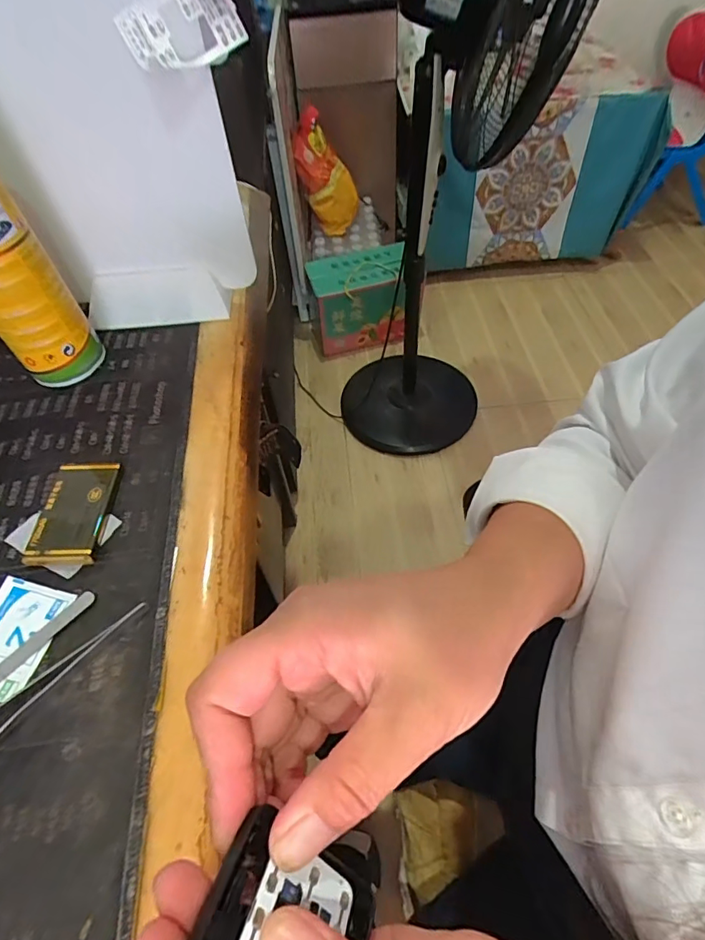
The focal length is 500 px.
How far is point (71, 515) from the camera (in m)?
0.348
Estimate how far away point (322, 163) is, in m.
1.423
